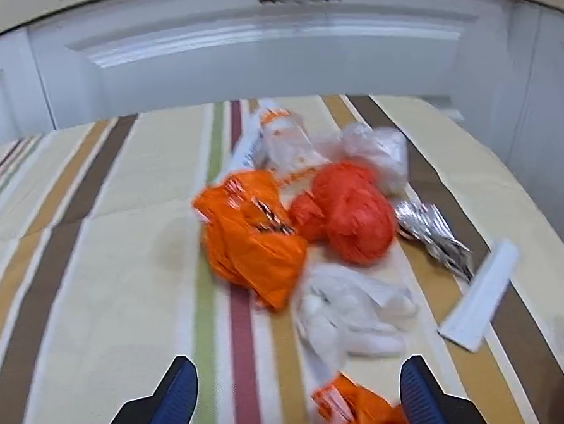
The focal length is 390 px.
The knotted orange bag @ column 254, row 247 measures 4.9 centimeters across.
The image puts the knotted orange bag @ column 254, row 247 at a depth of 18.8 centimeters.
